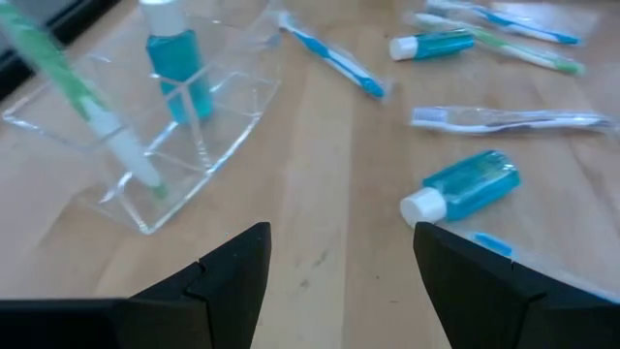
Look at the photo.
Q1. Gripper's leading side when heading for the white cap at (423, 206), camera view: right or left?
A1. right

Q2. Trimming the picture strip by strip from its bottom, does the small blue bottle at (179, 73) survive longer than the white cap at (423, 206)?
A2. yes

Q3. To swap the places of the small blue bottle at (179, 73) and the white cap at (423, 206), which way in the image must the small blue bottle at (179, 73) move, right or left?
A3. right

Q4. Swinging the camera left or right would put the green-and-white toothbrush at (87, 108) closer to the centre of view. Which is it?
A4. left

